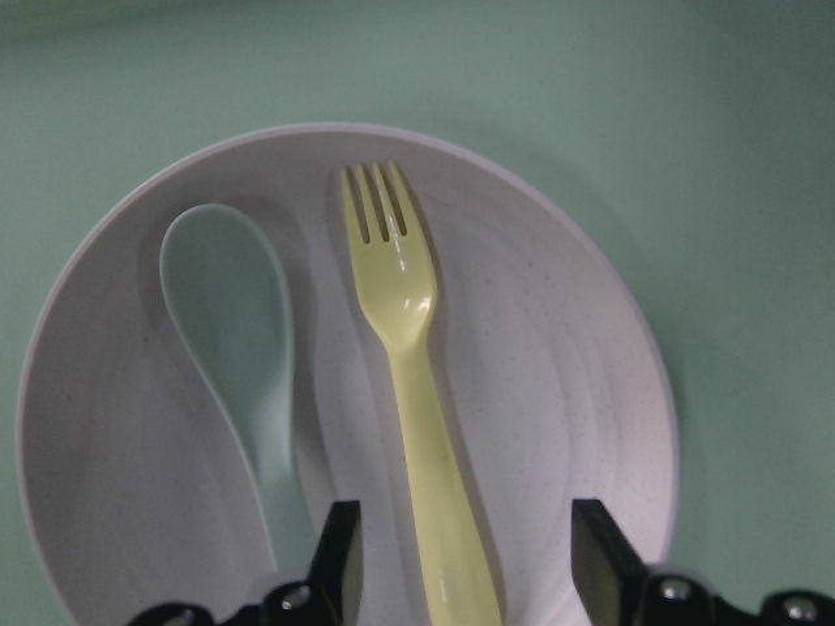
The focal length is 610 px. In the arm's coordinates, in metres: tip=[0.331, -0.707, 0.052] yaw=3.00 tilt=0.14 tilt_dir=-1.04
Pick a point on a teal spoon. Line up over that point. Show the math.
Teal spoon: pixel (222, 273)
Going straight down, the gripper lands at: (467, 495)
Error right in the image ≈ -0.074 m
Error up in the image ≈ 0.072 m
Image right, in the arm's axes = (cos(yaw), sin(yaw)) = (cos(3.00), sin(3.00)) = (-0.990, 0.141)
Image up, in the arm's axes = (-sin(yaw), cos(yaw)) = (-0.141, -0.990)
Move = error right × image right + error up × image up = -0.074 × (-0.990, 0.141) + 0.072 × (-0.141, -0.990) = (0.063, -0.082) m
Goal = tip + move = (0.331, -0.707) + (0.063, -0.082) = (0.394, -0.789) m
Distance to move = √(0.063² + (-0.082)²) = 0.103 m
Lined up already (within 0.02 m)? 0.103 ≥ 0.02, so no
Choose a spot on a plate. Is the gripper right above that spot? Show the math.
Plate: pixel (140, 492)
Going straight down, the gripper lands at: (467, 495)
Error right in the image ≈ -0.109 m
Error up in the image ≈ 0.001 m
Image right, in the arm's axes = (cos(yaw), sin(yaw)) = (cos(3.00), sin(3.00)) = (-0.990, 0.141)
Image up, in the arm's axes = (-sin(yaw), cos(yaw)) = (-0.141, -0.990)
Move = error right × image right + error up × image up = -0.109 × (-0.990, 0.141) + 0.001 × (-0.141, -0.990) = (0.108, -0.016) m
Goal = tip + move = (0.331, -0.707) + (0.108, -0.016) = (0.439, -0.723) m
Distance to move = √(0.108² + (-0.016)²) = 0.109 m
Lined up (within 0.02 m)? 0.109 ≥ 0.02, so no
